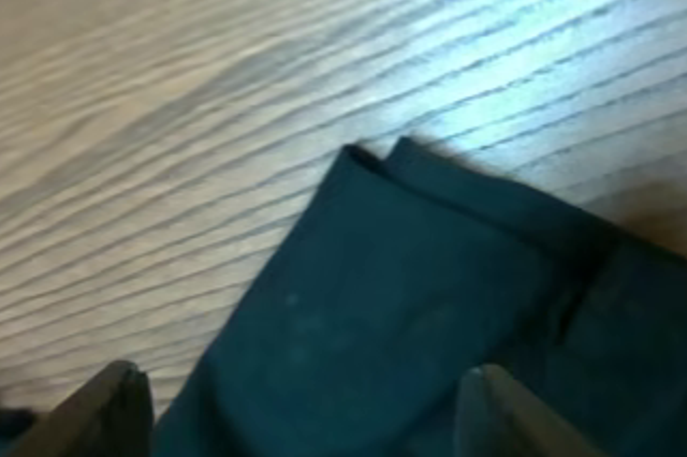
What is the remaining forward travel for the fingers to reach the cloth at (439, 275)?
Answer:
13.6 cm
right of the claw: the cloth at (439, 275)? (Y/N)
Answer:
Y
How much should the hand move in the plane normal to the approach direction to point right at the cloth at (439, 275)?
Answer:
4.8 cm right, 7.4 cm down
